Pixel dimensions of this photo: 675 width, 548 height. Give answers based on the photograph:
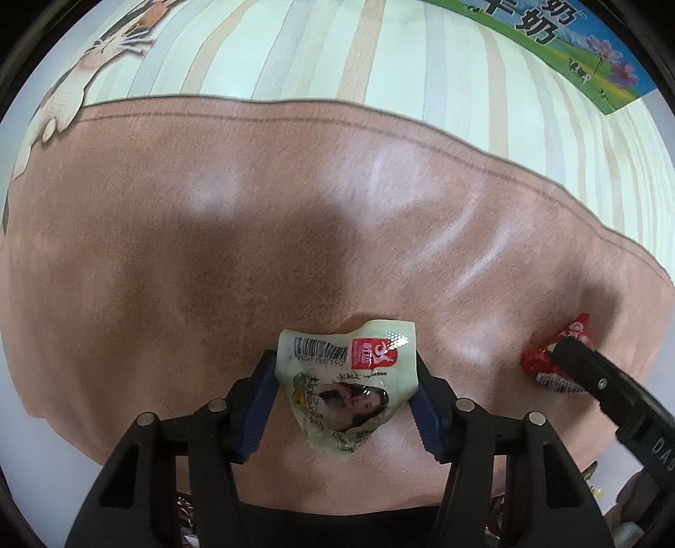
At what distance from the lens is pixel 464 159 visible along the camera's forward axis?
9.5cm

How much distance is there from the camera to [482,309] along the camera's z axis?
0.328 feet

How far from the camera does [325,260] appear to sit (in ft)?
0.320

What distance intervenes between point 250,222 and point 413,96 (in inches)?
3.64

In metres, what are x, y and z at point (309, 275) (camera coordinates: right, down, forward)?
(-0.012, -0.004, 0.099)

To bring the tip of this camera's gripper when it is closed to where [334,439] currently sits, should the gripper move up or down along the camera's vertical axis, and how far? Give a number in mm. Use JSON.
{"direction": "down", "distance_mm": 30}

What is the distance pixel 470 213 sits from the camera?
9.7cm

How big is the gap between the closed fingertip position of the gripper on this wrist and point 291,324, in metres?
0.040

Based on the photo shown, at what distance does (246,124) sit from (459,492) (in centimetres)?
14.3

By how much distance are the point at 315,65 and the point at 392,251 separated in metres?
0.095

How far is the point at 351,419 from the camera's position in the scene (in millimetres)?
92

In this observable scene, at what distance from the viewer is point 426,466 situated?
4.39 inches

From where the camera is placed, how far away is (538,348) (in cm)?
10.5

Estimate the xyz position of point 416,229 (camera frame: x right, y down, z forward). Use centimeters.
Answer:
(3.0, -2.2, 9.7)

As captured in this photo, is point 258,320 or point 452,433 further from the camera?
point 258,320

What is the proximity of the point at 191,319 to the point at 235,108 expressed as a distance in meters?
0.096

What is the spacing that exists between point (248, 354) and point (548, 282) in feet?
0.483

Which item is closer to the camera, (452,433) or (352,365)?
(452,433)

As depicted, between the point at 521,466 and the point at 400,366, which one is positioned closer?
the point at 521,466

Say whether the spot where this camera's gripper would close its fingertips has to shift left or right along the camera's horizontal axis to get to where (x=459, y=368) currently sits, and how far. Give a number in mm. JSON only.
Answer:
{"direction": "right", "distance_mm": 55}

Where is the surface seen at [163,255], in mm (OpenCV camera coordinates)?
(-78, -13, 94)

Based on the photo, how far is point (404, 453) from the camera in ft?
0.360

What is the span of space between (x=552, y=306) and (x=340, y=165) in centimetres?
12.6

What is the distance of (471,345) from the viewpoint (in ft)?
0.340

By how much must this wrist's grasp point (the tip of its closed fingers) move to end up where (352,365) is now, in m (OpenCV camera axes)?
(0.005, -0.006, -0.039)
